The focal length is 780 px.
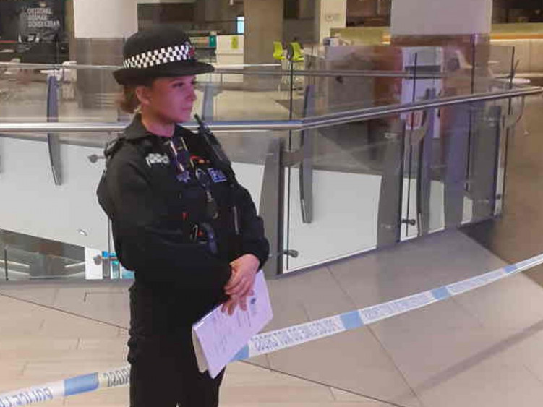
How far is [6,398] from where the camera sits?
2.28m

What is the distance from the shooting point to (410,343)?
3.51 metres

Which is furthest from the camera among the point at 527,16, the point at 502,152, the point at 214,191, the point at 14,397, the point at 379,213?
the point at 527,16

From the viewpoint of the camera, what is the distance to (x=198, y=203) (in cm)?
178

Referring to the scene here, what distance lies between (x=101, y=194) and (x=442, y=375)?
1877 mm

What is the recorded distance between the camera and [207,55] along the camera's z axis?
17.6 meters

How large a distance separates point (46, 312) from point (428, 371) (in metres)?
1.87

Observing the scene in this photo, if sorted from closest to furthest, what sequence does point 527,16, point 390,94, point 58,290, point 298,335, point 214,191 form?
point 214,191, point 298,335, point 58,290, point 390,94, point 527,16

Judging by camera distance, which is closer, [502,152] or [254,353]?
[254,353]

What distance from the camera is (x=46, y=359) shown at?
3.30 meters

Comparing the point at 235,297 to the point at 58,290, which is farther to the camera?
the point at 58,290

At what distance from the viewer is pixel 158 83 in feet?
5.81

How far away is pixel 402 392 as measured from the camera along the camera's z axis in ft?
9.99

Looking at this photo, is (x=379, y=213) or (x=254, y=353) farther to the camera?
(x=379, y=213)

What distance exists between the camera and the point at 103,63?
40.7 feet

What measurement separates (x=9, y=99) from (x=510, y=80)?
5329mm

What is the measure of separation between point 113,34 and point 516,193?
7486 millimetres

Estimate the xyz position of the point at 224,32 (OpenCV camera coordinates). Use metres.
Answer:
(-1.31, -4.74, 21.71)

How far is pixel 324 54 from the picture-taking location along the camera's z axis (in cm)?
1017

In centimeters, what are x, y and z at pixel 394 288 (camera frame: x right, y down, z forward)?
(68, 47, 430)

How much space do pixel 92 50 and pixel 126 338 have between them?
31.3ft

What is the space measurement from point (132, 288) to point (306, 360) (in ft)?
4.95

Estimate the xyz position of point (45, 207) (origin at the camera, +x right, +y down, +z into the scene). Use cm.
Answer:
(-172, 3, 596)
